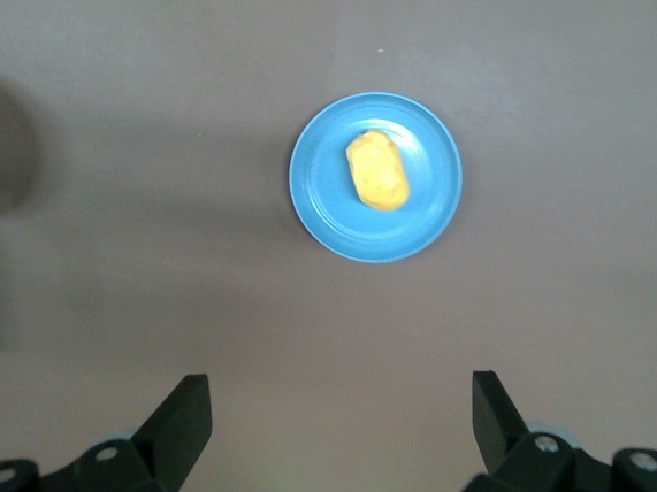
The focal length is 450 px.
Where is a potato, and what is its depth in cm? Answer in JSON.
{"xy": [379, 170], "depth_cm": 48.0}
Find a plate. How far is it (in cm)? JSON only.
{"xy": [432, 210], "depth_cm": 52.8}
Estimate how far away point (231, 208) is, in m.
0.541
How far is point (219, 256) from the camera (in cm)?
55.4
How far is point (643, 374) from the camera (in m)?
0.582
